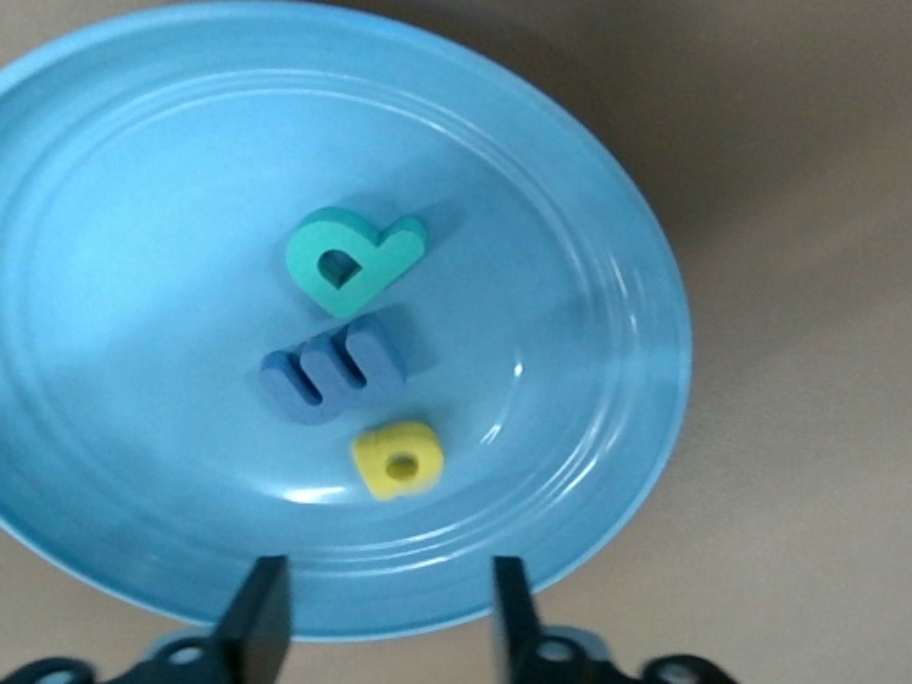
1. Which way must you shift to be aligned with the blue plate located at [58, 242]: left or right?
left
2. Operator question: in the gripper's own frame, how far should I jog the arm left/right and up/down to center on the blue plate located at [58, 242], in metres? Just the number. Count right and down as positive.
[-0.080, -0.084]
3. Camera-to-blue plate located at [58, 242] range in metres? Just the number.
0.163
